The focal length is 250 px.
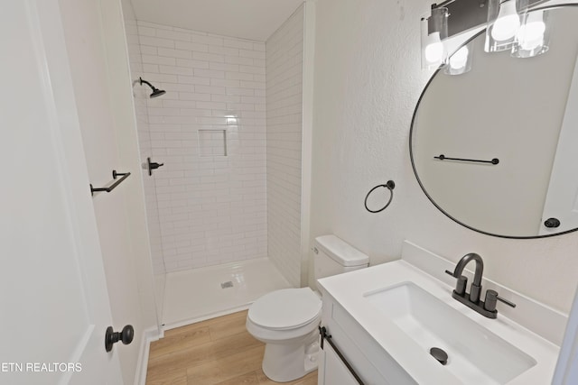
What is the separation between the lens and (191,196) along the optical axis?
267cm

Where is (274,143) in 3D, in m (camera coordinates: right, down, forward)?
(-0.15, -0.51, 2.64)

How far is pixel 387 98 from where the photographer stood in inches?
50.2

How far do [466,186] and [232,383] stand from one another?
1665 millimetres

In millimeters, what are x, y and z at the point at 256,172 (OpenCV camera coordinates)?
(-365, -226, 2896)

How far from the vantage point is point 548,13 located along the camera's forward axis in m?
0.73

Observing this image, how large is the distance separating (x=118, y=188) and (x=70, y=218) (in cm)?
95

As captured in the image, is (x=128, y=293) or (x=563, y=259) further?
(x=128, y=293)

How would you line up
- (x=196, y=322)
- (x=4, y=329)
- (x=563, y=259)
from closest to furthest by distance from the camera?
(x=4, y=329) → (x=563, y=259) → (x=196, y=322)

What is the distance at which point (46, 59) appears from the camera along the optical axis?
49 cm

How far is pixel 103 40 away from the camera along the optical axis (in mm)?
1342

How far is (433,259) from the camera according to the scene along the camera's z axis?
1.08m

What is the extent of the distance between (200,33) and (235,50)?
1.11 ft

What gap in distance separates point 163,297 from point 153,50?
223 cm

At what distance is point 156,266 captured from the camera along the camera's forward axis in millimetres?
2070

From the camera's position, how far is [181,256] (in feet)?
8.98

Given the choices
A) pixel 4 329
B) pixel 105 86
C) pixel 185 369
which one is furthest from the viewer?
pixel 185 369

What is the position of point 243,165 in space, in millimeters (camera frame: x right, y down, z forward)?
(-506, -301, 2828)

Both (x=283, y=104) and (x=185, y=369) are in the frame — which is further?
(x=283, y=104)

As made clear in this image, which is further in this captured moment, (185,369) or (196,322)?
(196,322)

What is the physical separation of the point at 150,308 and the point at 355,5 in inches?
92.9

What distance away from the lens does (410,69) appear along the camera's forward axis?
44.9 inches

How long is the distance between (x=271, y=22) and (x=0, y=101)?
2.27m
